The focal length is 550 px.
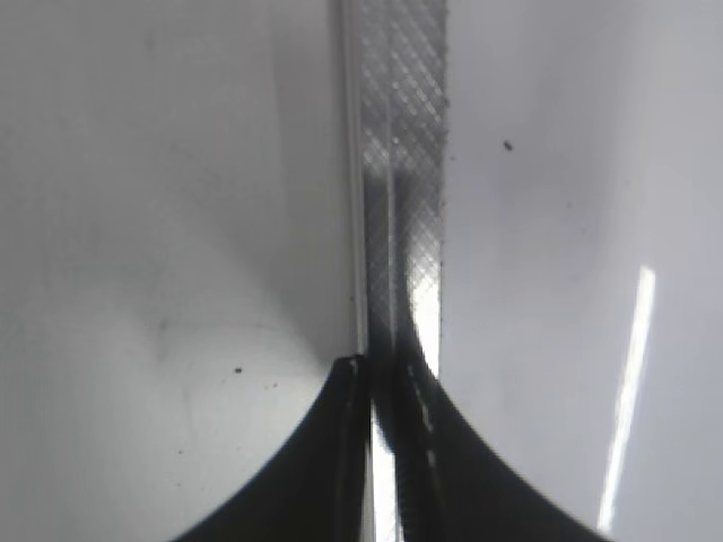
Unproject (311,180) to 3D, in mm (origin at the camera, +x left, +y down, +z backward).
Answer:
(9, -13, -103)

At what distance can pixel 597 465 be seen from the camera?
138 mm

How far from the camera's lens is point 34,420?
11.9 cm

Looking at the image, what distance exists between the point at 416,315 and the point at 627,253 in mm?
47

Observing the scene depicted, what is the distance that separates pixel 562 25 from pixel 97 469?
0.134 meters

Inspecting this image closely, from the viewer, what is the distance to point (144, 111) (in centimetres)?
10.0

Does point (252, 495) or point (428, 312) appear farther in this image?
point (428, 312)

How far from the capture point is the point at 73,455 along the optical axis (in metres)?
0.123

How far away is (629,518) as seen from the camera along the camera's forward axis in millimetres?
149

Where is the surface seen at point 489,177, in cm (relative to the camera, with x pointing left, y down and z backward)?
(-2.6, -1.5, -11.1)

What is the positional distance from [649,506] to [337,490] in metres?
0.116

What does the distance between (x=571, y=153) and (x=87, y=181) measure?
0.093m

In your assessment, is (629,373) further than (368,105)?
Yes

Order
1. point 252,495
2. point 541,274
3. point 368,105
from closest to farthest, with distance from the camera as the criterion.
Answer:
point 252,495
point 368,105
point 541,274

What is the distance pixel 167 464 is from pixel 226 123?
0.078 metres

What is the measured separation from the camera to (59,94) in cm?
9.7

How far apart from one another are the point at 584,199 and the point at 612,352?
0.036m

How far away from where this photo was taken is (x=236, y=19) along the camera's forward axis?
0.317ft

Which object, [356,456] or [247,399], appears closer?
[356,456]

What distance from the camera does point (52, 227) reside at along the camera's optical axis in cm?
10.5

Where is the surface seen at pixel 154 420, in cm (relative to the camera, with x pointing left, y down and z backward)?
(4.5, 3.7, -12.2)

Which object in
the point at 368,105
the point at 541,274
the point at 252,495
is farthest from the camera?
the point at 541,274

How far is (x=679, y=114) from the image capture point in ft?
0.373
